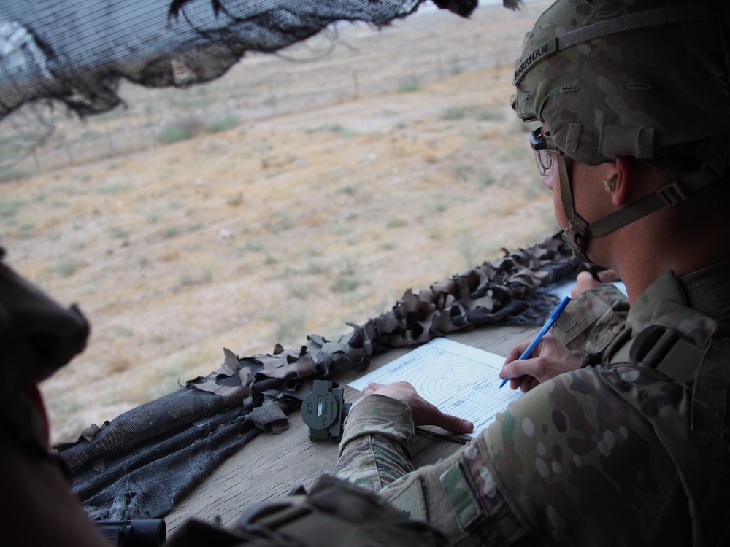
### Determine whether the blue pen at (x=542, y=332) or the white paper form at (x=450, y=379) is larger by longest dimension. Tell me briefly.
Looks like the white paper form.

### What's the depth of the white paper form at (x=450, y=379) in this frame (metres)? Tell me briefly.
1.3 m or so.

### Compared to 0.02 m, is the blue pen at (x=542, y=332) wider? Write 1 for yes and 0 for no.
0

